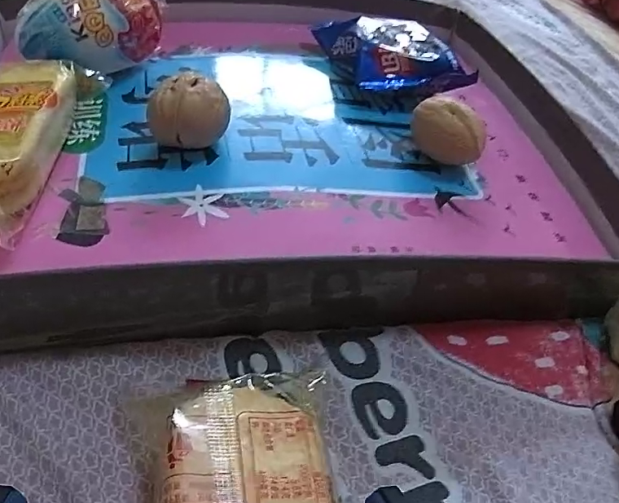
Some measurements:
> Please compare the spot at pixel (x=413, y=289) and the spot at pixel (x=25, y=288) and say which is nearer to the camera.
The spot at pixel (x=25, y=288).
> i need the depth for the spot at pixel (x=63, y=309)
About 123 mm.
> Is the camera more than 60 mm away from the spot at pixel (x=248, y=337)?
Yes.
> In the actual world, the spot at pixel (x=248, y=337) is how far from the spot at pixel (x=304, y=189)?
About 69 mm.
> The spot at pixel (x=476, y=343) further away than the spot at pixel (x=304, y=189)?
No.
> For this image, determine the depth of the spot at pixel (x=204, y=85).
About 186 mm.
